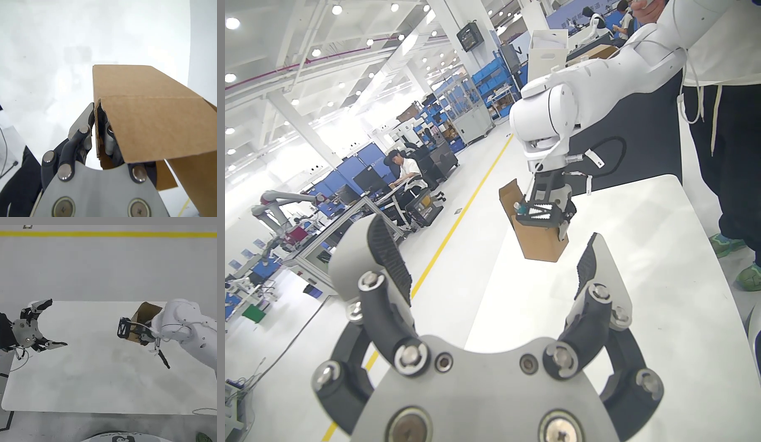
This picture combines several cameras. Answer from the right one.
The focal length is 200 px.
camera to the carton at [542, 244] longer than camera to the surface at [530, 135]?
yes
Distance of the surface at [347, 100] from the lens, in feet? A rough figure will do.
22
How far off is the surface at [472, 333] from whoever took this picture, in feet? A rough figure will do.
2
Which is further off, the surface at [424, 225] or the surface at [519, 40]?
surface at [519, 40]
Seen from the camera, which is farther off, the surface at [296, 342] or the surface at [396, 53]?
surface at [396, 53]
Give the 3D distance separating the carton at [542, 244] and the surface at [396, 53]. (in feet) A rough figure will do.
29
